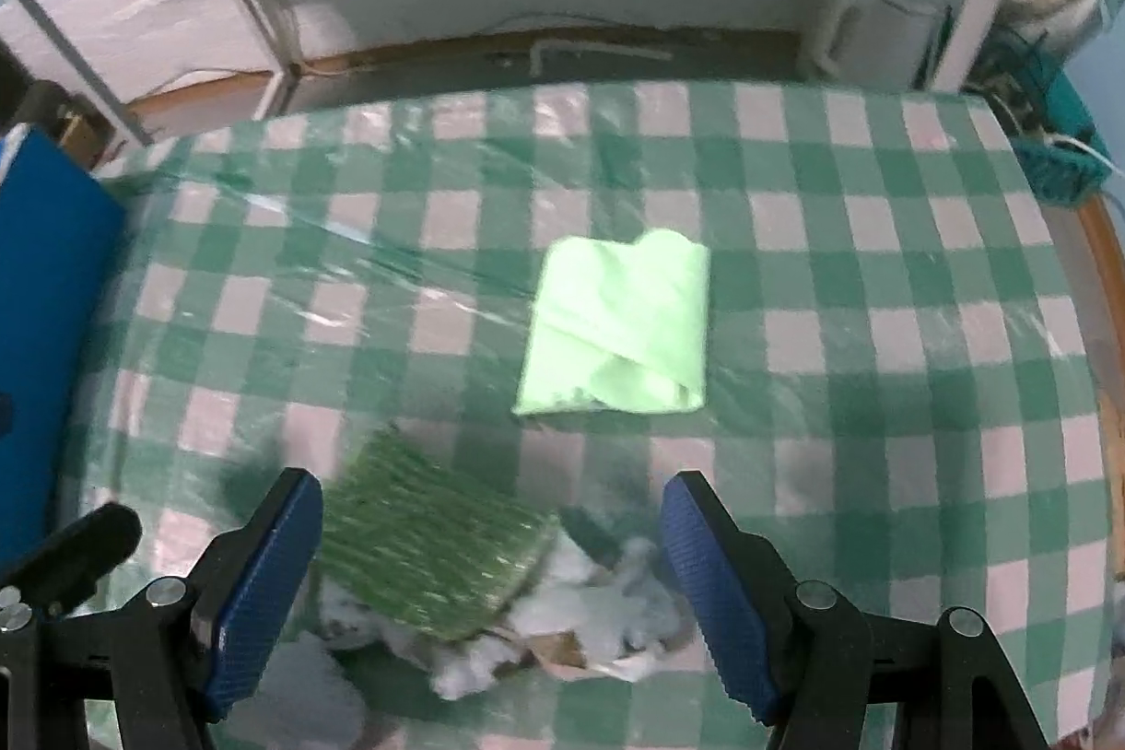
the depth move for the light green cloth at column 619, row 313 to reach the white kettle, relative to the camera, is farther
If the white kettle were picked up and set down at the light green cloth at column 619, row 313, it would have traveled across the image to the left.
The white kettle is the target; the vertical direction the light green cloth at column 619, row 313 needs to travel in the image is up.
